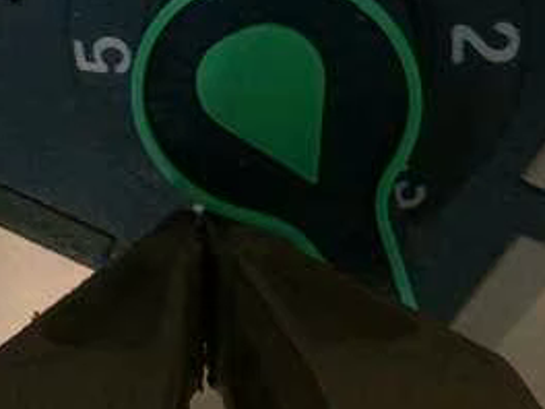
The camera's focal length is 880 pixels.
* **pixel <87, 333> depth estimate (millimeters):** 90
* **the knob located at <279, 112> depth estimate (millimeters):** 125
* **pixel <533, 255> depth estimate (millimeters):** 158
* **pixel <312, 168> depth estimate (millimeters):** 130
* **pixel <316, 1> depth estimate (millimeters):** 116
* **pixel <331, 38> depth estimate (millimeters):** 118
